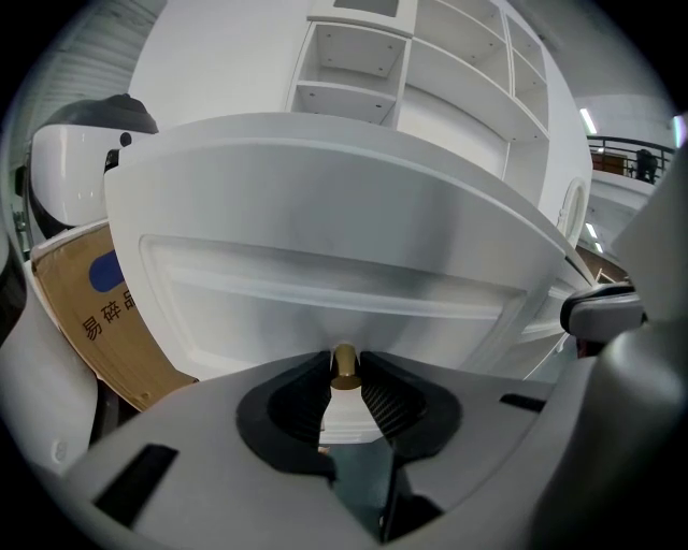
**Question:** Please tell me the depth of point [449, 140] as seen from the camera. Reply in plain English.
**Answer:** The distance between the lens and point [449, 140] is 46.6 centimeters.

